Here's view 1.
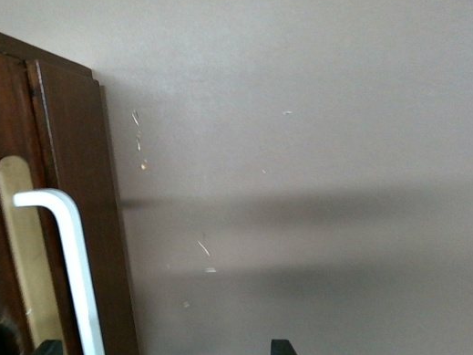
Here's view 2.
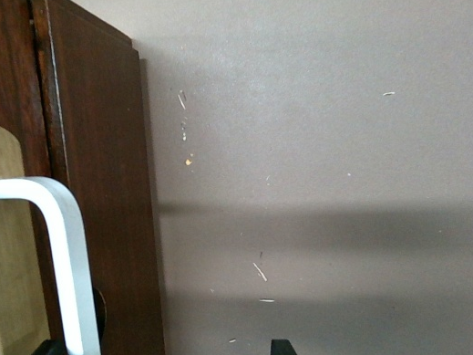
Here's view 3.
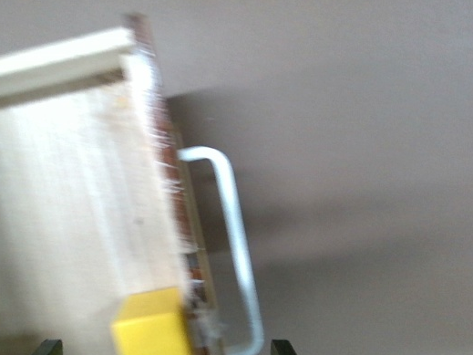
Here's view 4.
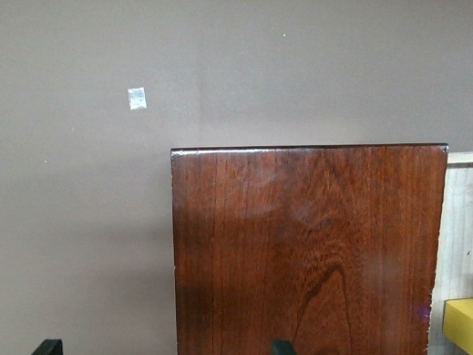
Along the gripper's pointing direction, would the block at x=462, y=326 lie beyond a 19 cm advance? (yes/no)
yes
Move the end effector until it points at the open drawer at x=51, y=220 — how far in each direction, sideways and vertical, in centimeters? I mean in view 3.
10.1 cm to the left, 4.7 cm up
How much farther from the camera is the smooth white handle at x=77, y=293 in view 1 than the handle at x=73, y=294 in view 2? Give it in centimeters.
7.4 cm
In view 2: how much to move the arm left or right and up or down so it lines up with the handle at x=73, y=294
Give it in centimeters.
3.4 cm to the left, 3.4 cm up
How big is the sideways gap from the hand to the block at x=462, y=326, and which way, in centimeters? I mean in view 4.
33.5 cm to the right
